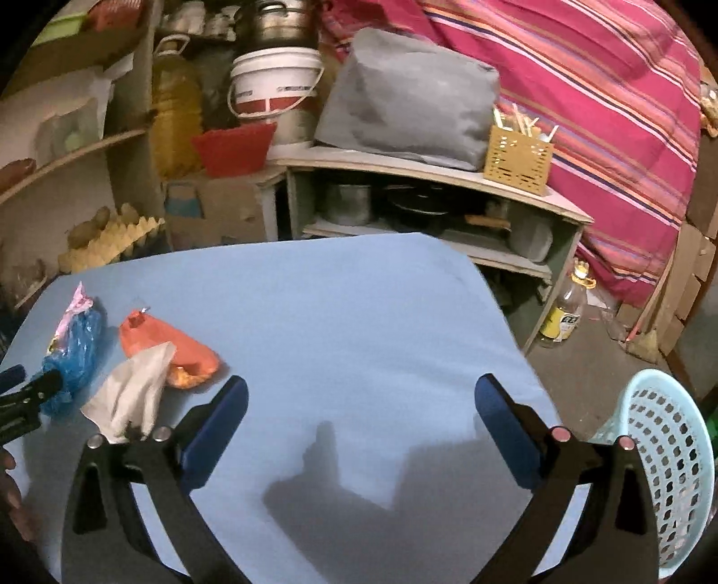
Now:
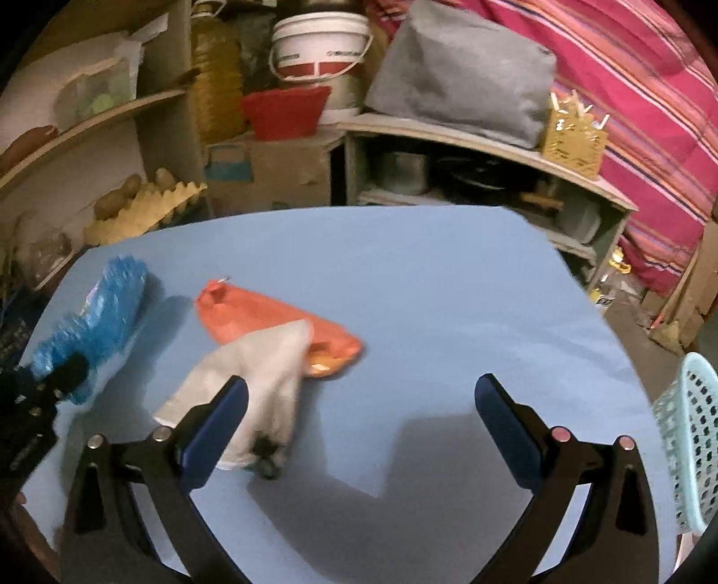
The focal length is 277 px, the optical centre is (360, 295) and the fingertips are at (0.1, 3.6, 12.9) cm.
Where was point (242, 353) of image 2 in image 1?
[131, 365]
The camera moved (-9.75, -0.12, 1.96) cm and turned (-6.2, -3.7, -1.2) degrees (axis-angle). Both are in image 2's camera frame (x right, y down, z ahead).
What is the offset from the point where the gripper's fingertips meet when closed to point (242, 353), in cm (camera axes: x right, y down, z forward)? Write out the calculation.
Match in image 1: (131, 365)
Lens distortion: too large to triangulate
Depth by eye ≈ 15.0 cm
Right of the camera ≈ -6.9 cm
Down from the camera ≈ 3.4 cm
Offset = (right, down, depth) − fingertips = (-6.9, 3.4, 15.0) − (0.1, 3.6, 12.9) = (-7.0, -0.2, 2.1) cm
Would the fingertips close on that exact spot? no
